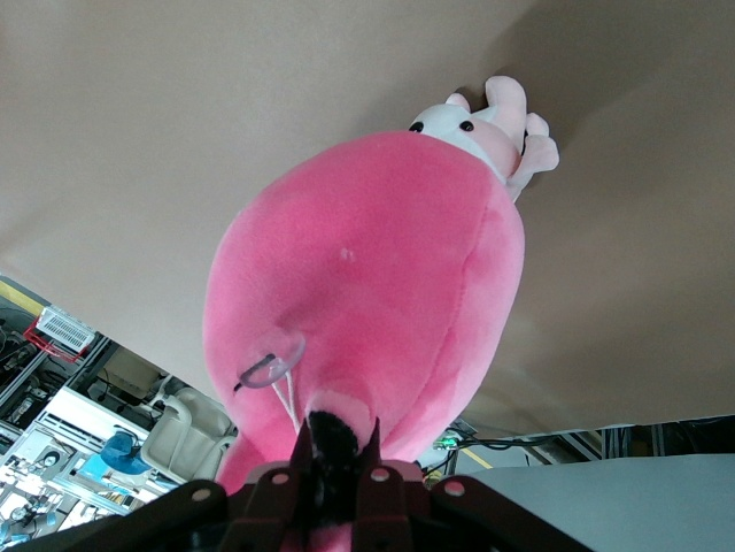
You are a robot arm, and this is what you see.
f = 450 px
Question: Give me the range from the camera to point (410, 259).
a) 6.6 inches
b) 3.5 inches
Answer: a)

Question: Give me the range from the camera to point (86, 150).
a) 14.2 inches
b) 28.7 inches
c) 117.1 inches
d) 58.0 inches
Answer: b)

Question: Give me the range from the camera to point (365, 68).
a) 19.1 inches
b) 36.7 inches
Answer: a)

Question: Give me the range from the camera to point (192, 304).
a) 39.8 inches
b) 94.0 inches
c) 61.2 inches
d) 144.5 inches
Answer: a)

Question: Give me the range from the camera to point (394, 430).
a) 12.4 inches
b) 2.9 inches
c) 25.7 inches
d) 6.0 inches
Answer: d)

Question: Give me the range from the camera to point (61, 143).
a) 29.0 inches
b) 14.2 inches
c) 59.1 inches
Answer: a)

